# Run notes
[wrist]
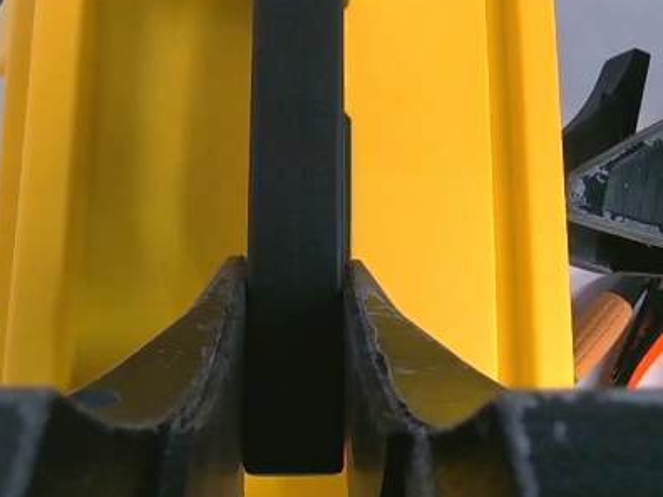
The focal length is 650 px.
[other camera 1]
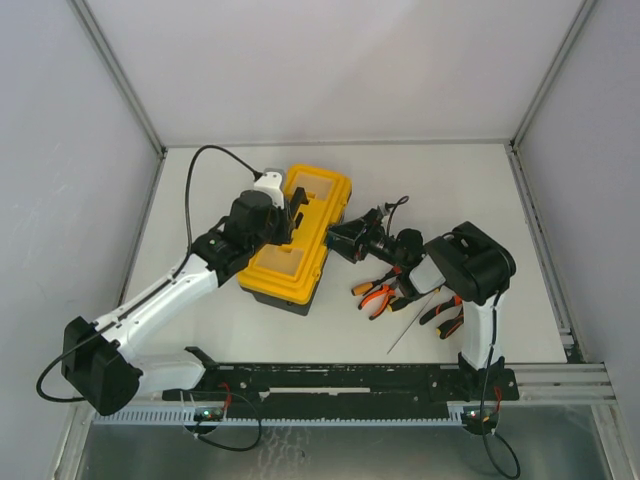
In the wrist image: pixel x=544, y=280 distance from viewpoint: 17.2 cm
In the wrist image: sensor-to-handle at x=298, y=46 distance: 12.8 cm
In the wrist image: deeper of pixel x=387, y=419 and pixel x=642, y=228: pixel x=642, y=228
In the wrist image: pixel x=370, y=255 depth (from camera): 16.8 cm
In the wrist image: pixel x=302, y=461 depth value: 12.1 cm
